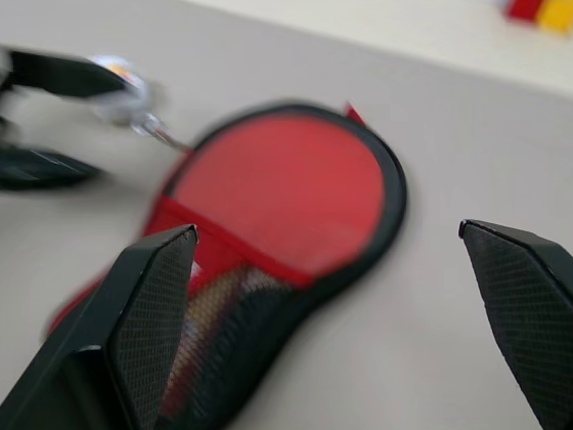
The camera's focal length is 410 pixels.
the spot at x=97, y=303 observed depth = 6.5 cm.
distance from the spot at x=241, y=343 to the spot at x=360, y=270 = 8.6 cm.
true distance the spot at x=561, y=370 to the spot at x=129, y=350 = 7.2 cm.
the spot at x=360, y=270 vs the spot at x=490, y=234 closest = The spot at x=490, y=234.
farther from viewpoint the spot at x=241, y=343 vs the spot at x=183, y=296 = The spot at x=241, y=343.
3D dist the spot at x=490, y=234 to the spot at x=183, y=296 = 7.4 cm.
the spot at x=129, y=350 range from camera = 6.5 cm.
